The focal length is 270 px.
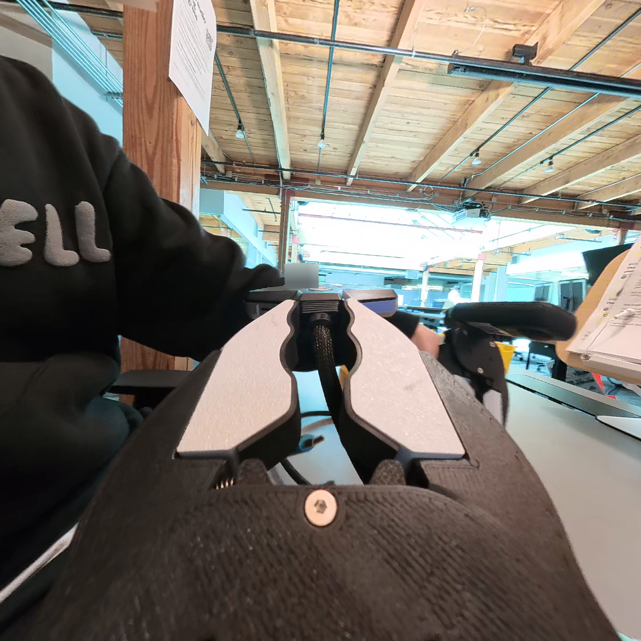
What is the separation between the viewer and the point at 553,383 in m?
0.660

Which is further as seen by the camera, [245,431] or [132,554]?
[245,431]

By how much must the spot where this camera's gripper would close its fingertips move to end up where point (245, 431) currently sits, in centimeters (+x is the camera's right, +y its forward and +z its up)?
(-1.9, -7.7, -3.6)

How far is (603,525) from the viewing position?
21.4 cm

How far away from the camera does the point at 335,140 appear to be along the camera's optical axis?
14.340ft

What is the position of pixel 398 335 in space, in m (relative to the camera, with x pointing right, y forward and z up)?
(0.029, 0.101, -0.006)

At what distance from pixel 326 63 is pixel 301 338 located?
13.154ft

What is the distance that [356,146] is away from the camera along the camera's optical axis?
14.402 feet

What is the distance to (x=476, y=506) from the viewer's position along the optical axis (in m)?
0.054

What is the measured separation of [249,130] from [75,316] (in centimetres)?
508.4

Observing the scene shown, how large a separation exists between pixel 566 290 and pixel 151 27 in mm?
3296

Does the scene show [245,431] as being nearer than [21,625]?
Yes

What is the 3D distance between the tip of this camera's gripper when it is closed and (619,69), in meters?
4.796

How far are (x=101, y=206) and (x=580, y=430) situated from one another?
2.199 feet

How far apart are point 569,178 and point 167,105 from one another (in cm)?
638.5

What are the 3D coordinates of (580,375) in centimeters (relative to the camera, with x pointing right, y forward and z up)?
(225.2, 232.7, -47.5)

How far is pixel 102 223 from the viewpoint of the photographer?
0.894 feet

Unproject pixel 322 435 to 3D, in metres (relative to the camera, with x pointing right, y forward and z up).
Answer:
(0.003, 0.317, -0.135)

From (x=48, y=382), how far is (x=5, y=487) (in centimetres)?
7.7

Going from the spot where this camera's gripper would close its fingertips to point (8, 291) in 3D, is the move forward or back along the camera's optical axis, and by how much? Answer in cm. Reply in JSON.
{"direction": "forward", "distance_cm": 6.5}

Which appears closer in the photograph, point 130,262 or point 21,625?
point 21,625

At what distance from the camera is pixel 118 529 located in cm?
5.0

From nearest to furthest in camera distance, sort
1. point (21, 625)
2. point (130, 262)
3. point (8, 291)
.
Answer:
point (21, 625)
point (8, 291)
point (130, 262)

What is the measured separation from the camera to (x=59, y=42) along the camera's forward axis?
7.828 ft

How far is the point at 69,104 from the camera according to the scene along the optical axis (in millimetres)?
269

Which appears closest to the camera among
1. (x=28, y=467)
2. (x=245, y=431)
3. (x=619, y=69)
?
(x=245, y=431)

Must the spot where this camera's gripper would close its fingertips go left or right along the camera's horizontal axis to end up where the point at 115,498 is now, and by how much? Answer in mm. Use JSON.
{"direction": "left", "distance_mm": 42}
